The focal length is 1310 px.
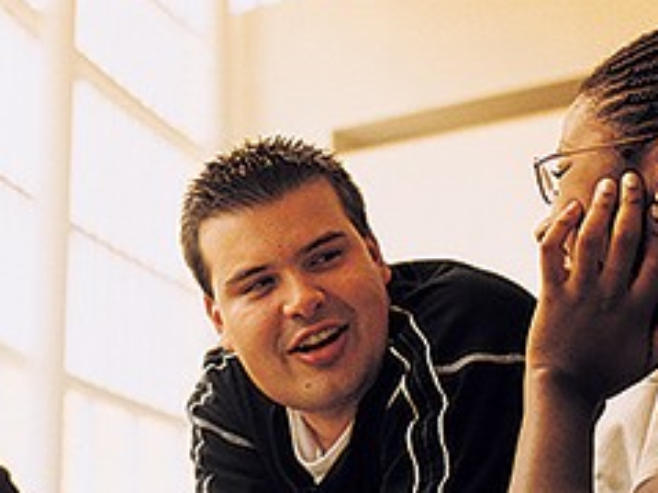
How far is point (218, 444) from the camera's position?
7.94 ft

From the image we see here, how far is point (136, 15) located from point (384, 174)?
383 cm

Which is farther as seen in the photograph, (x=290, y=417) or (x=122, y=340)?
(x=122, y=340)

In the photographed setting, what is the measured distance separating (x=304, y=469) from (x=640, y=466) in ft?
2.06

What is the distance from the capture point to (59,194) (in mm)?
12315

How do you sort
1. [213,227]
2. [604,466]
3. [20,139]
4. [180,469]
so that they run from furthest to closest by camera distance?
[180,469]
[20,139]
[213,227]
[604,466]

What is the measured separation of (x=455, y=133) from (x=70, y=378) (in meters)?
6.54

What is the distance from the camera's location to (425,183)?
17009mm

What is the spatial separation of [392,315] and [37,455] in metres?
9.86

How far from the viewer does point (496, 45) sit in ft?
55.3

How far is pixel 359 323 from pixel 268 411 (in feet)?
0.85

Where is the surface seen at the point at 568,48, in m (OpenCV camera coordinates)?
(2.90, -2.43, 16.46)

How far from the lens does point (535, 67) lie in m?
16.6

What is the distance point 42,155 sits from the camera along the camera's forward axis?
40.8 ft

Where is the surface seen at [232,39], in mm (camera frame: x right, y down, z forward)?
(-1331, -2872, 18109)

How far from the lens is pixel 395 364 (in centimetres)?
227

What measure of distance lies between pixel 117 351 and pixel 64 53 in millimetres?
3436

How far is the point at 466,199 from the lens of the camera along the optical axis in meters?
16.8

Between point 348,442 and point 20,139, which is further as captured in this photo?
point 20,139

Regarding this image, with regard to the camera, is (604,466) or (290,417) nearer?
(604,466)

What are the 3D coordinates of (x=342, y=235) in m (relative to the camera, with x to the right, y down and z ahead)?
(0.02, -0.02, 2.33)

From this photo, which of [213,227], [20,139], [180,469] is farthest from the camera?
[180,469]

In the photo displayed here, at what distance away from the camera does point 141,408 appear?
14.5 metres
